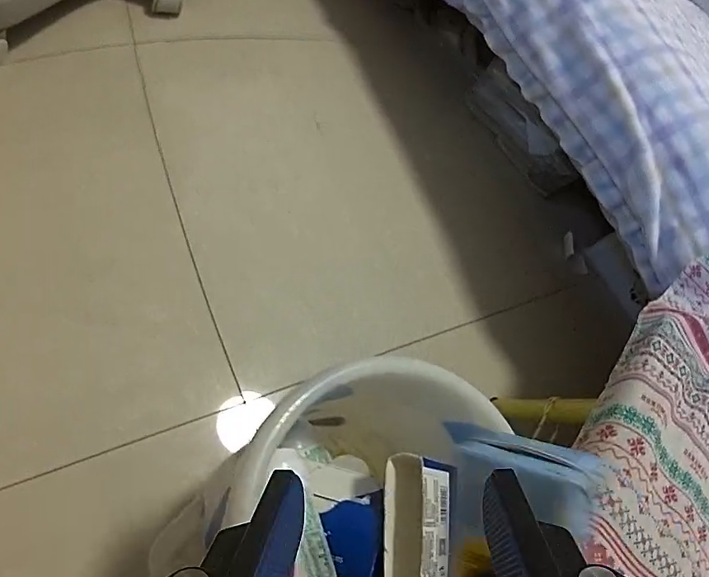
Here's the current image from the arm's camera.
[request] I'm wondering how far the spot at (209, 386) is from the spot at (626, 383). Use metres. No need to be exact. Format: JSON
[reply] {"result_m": 0.42}
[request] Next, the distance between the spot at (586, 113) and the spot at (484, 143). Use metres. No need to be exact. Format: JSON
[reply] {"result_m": 0.37}
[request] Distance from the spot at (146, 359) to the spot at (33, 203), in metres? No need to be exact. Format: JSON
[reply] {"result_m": 0.25}
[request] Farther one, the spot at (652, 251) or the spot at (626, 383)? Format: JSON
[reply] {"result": "spot at (652, 251)"}
